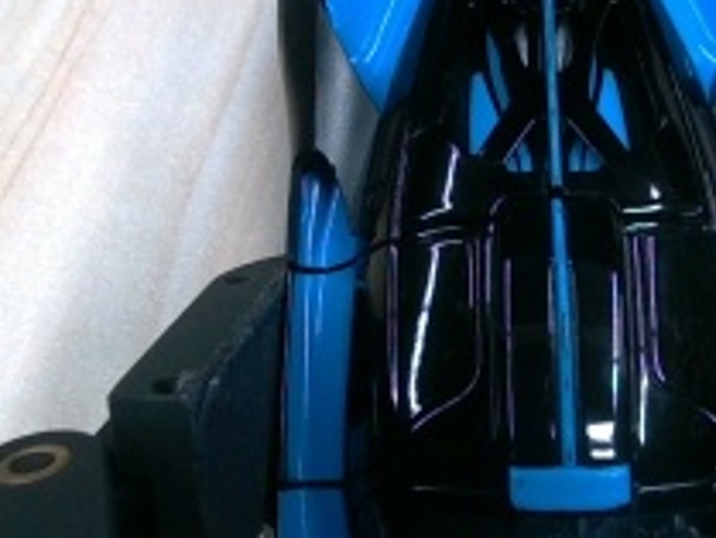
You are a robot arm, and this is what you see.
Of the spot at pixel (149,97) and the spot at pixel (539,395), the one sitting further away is the spot at pixel (149,97).
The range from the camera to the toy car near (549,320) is 2.7 in.
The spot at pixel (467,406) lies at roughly 2.8 in from the camera.
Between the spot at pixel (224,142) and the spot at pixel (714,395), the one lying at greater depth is the spot at pixel (224,142).
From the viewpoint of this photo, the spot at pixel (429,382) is 2.9 in away.
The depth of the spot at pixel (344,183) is 3.2 in.
